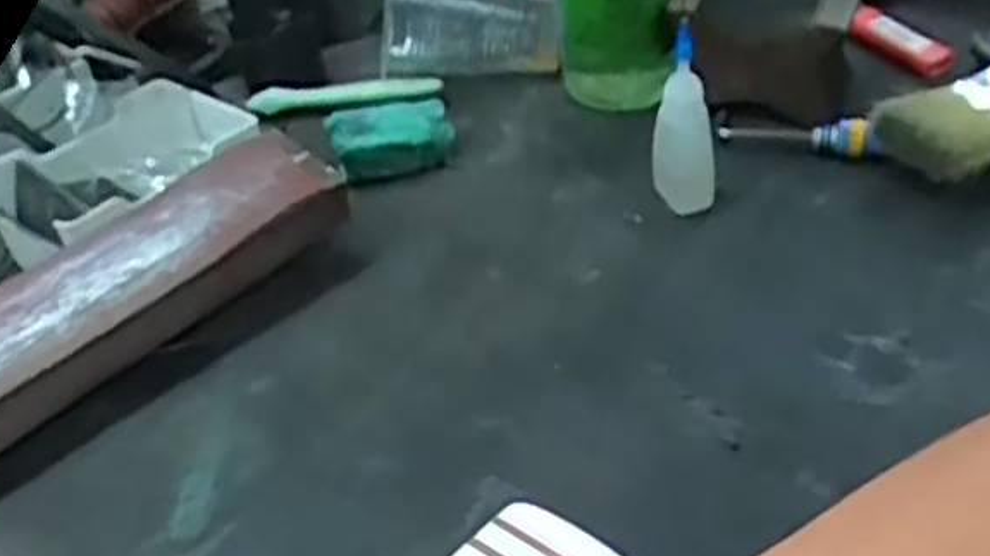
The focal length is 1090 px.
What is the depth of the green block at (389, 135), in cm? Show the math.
Opposite edges: (332, 149), (455, 129)
True size ≈ 6.3 cm
Size in pixels = √((455 − 332)² + (149 − 129)²) = 125 px
Distance = focal length × true size ÷ size in pixels = 1090 × 6.3 ÷ 125 = 54.9 cm
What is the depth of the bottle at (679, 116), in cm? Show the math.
Opposite edges: (681, 19), (696, 214)
True size ≈ 9.1 cm
Size in pixels = √((696 − 681)² + (214 − 19)²) = 196 px
Distance = focal length × true size ÷ size in pixels = 1090 × 9.1 ÷ 196 = 50.6 cm
